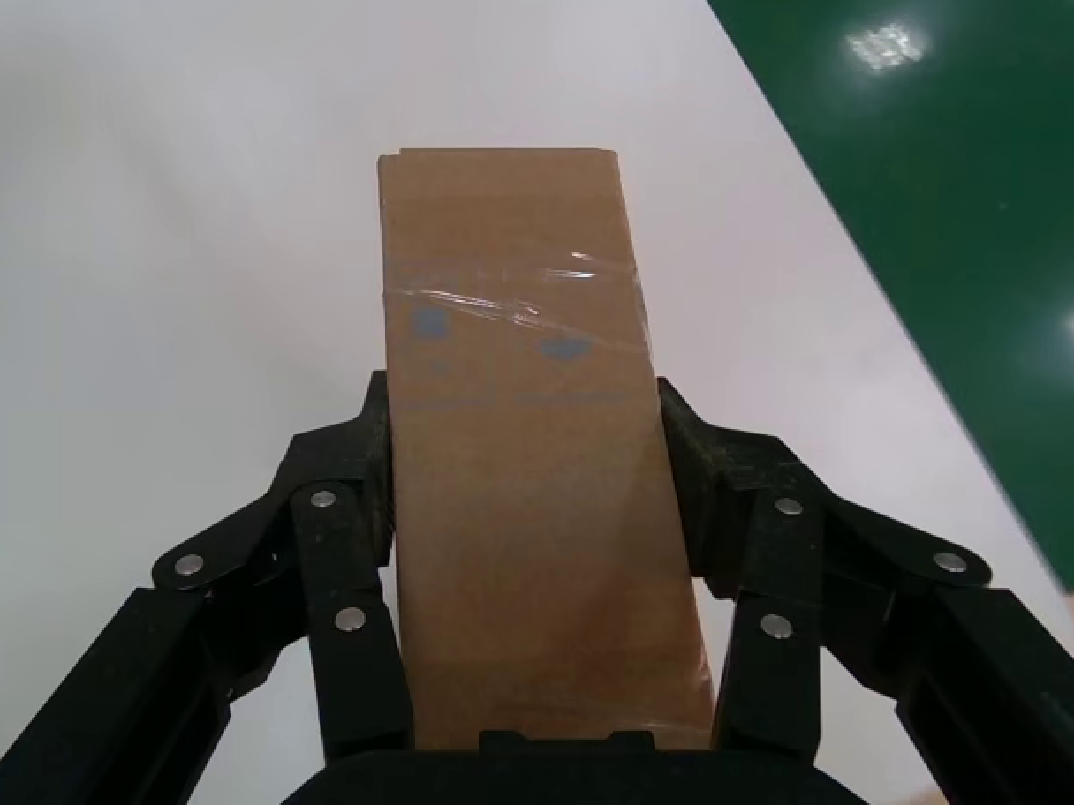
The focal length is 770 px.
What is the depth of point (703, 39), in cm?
46.6
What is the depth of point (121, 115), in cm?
45.1
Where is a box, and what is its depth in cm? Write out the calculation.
Pixel: (525, 470)
Edge pixels: (395, 457), (665, 443)
Apparent span = sqrt((665 - 395)^2 + (457 - 443)^2) = 270 px
Physical span ≈ 4.9 cm
Depth = focal length * physical span / apparent span = 770 * 4.9 / 270 = 14.0 cm
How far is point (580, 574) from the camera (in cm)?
13.2
